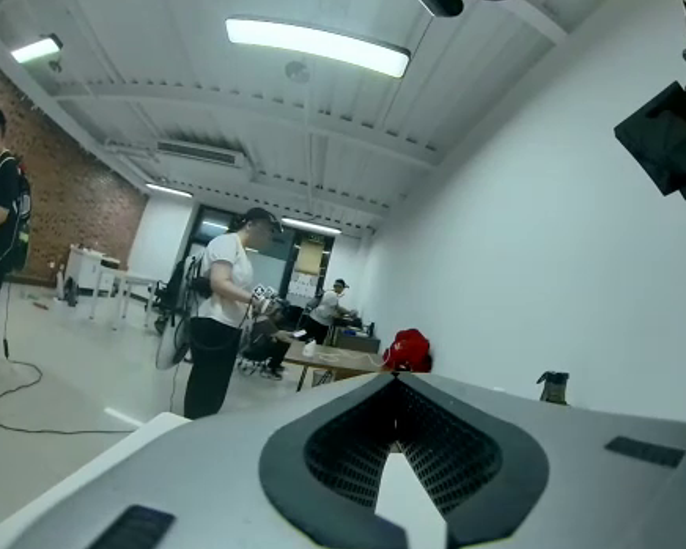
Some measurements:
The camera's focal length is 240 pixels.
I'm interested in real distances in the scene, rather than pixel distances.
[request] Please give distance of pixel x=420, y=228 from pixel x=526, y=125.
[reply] 1.56 meters
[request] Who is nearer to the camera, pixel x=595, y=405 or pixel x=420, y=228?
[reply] Pixel x=595, y=405
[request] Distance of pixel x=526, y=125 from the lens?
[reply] 0.99 meters
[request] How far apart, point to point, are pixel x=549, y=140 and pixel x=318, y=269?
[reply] 4.19 meters
